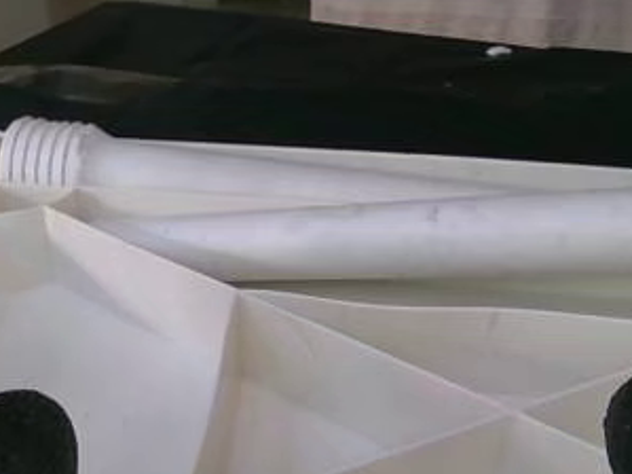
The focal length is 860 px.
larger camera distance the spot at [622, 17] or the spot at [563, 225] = spot at [622, 17]
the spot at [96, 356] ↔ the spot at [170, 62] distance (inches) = 14
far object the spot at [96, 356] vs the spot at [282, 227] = spot at [282, 227]
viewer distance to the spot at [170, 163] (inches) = 14
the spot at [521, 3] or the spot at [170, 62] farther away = spot at [521, 3]
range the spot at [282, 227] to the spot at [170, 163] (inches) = 3
